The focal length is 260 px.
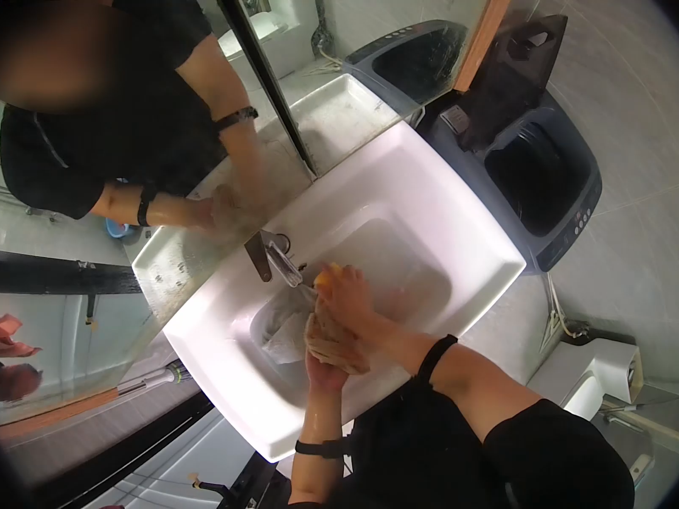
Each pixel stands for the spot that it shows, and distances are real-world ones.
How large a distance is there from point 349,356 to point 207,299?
1.193ft

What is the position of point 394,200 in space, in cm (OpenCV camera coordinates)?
(12.3, -12.0, 56.5)

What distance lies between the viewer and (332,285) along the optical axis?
50.0cm

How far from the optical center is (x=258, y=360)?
579mm

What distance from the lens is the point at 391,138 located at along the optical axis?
1.817ft

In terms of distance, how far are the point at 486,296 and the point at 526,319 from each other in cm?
106.5

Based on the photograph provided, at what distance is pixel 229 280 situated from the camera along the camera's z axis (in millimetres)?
562

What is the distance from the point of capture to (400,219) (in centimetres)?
56.5

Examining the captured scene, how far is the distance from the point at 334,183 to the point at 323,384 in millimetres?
422

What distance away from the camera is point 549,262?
498mm

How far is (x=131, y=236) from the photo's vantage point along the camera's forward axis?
143.0cm

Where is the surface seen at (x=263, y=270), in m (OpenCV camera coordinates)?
(-0.119, 0.025, 0.398)

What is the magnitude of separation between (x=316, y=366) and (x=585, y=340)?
1659mm

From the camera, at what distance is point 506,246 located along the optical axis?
510 mm

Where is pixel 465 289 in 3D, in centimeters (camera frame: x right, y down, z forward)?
(28.0, 7.8, 52.7)

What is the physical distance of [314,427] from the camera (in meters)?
0.391

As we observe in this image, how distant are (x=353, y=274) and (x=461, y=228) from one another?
261 mm
